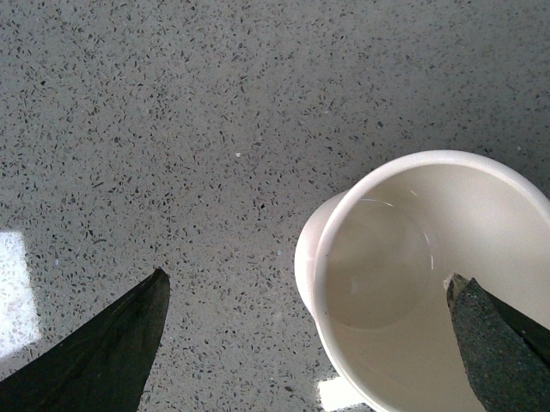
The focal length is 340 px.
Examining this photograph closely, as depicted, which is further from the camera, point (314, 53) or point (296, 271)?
point (314, 53)

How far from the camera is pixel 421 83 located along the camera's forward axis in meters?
0.209

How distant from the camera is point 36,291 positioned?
0.186m

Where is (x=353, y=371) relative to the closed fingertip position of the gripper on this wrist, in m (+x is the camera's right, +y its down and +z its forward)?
(0.016, 0.029, 0.005)

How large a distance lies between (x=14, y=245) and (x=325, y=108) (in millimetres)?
192

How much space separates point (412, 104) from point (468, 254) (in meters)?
0.097

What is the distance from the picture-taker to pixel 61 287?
18.7 centimetres

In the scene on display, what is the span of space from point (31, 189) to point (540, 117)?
0.305 metres

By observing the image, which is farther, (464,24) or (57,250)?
(464,24)

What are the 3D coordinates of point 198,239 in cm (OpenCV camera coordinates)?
(-4.3, 1.6, 19.4)

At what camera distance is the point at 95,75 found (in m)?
0.197

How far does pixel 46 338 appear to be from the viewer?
18.5 cm

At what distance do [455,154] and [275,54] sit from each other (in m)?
0.132

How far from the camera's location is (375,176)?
11.2 cm

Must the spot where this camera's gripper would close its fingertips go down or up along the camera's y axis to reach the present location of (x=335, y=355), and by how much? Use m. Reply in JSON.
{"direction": "down", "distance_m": 0.024}

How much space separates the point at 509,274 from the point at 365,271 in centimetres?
7.3

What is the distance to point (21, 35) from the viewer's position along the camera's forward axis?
0.197 meters

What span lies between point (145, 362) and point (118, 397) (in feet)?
0.040

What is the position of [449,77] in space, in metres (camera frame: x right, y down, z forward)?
(0.109, -0.083, 0.210)

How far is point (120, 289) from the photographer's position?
0.189 metres

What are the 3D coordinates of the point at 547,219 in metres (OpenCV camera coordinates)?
(0.089, 0.003, 0.111)

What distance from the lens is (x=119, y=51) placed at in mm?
199

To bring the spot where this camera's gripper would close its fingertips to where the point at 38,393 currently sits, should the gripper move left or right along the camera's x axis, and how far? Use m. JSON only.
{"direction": "left", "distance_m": 0.049}

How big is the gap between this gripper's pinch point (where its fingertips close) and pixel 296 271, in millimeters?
84
